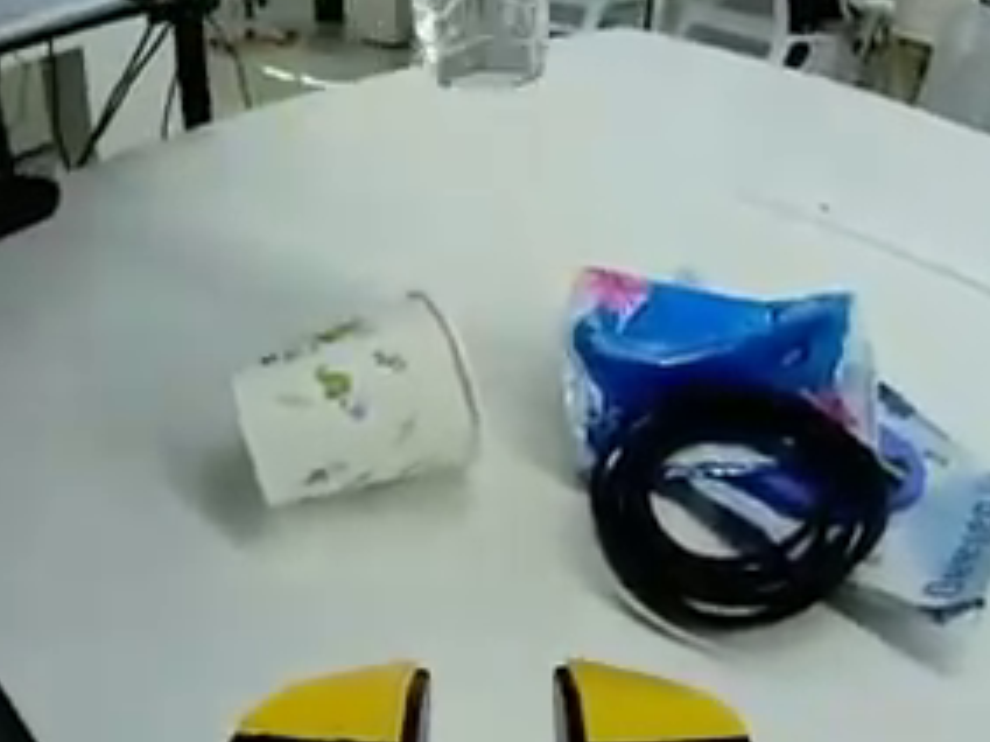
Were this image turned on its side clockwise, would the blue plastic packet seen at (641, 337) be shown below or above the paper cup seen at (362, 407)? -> below
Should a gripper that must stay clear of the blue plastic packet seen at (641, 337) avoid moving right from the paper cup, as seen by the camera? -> yes
